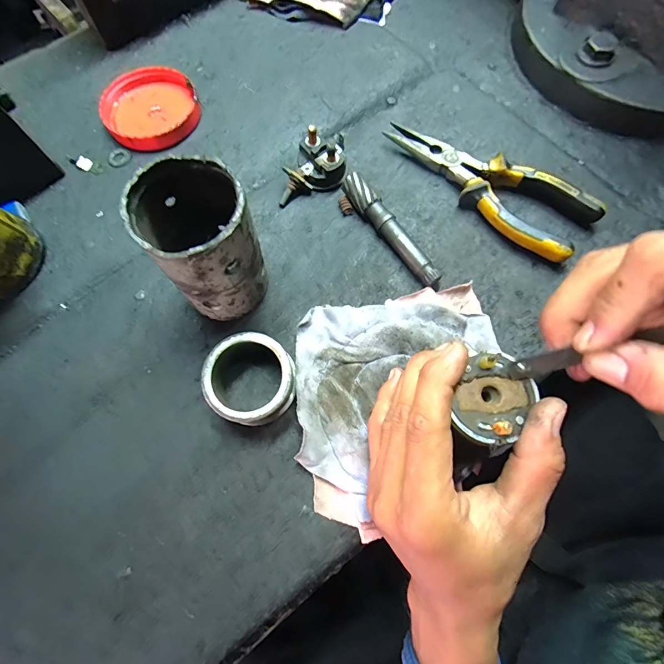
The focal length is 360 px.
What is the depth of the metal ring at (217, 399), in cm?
26.1
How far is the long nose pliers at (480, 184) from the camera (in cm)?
31.0
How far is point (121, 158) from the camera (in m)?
0.334
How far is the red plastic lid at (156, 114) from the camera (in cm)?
34.7
